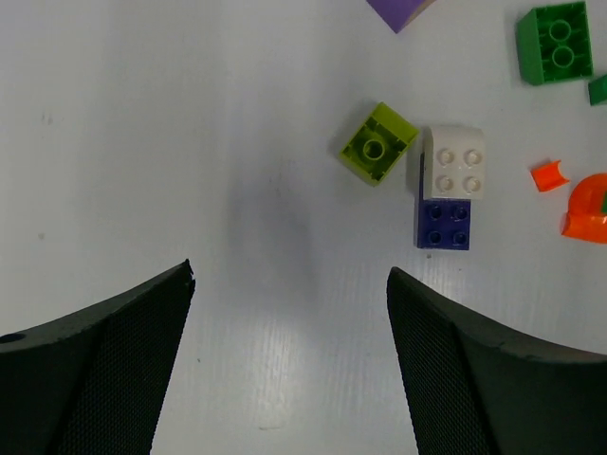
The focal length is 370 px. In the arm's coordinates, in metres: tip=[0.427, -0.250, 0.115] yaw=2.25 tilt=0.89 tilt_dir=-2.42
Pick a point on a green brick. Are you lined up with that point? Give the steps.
Green brick: at (386, 135)
Where the gripper would land if lowered straight down: (301, 256)
Error right in the picture ≈ 0.052 m
Error up in the picture ≈ 0.077 m
Picture right, in the arm's axes = (cos(yaw), sin(yaw)) = (cos(2.25), sin(2.25)) = (-0.628, 0.778)
Picture up, in the arm's axes = (-sin(yaw), cos(yaw)) = (-0.778, -0.628)
Move = error right × picture right + error up × picture up = 0.052 × (-0.628, 0.778) + 0.077 × (-0.778, -0.628) = (-0.093, -0.008) m
Goal = tip + move = (0.427, -0.250) + (-0.093, -0.008) = (0.334, -0.258) m
Length of the move = √((-0.093)² + (-0.008)²) = 0.093 m
Lined up (within 0.02 m)? 0.093 ≥ 0.02, so no
